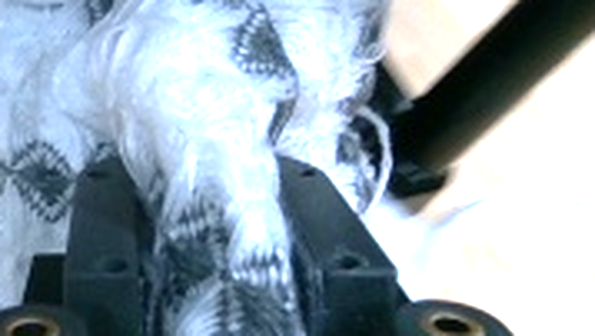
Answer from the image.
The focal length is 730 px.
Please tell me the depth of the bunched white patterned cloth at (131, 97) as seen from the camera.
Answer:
Close to 83 mm.
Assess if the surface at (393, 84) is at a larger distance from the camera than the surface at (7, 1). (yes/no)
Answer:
Yes
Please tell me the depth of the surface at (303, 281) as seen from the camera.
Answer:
That's 79 mm.
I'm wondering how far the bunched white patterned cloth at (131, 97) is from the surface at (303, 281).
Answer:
They're about 29 mm apart.
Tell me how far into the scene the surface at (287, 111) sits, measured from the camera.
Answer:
About 93 mm.
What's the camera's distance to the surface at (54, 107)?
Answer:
Approximately 88 mm.
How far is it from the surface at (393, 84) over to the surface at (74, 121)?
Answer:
They're about 147 mm apart.
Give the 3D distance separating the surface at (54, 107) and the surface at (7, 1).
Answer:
Approximately 17 mm.
